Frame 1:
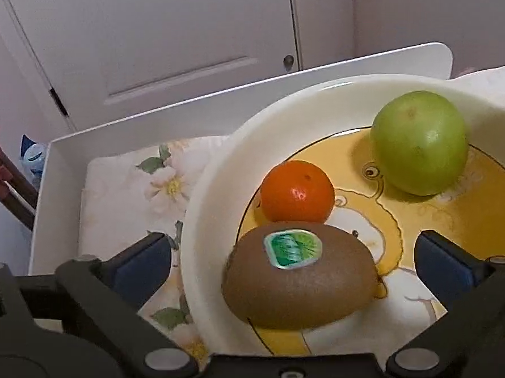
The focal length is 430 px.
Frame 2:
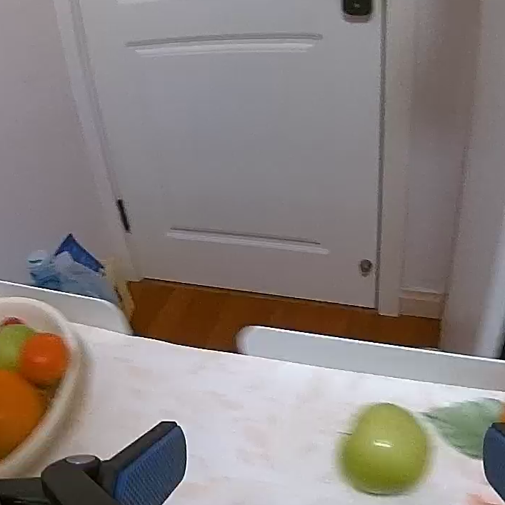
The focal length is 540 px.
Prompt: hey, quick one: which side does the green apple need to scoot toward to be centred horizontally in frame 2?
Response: left

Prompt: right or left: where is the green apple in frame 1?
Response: right

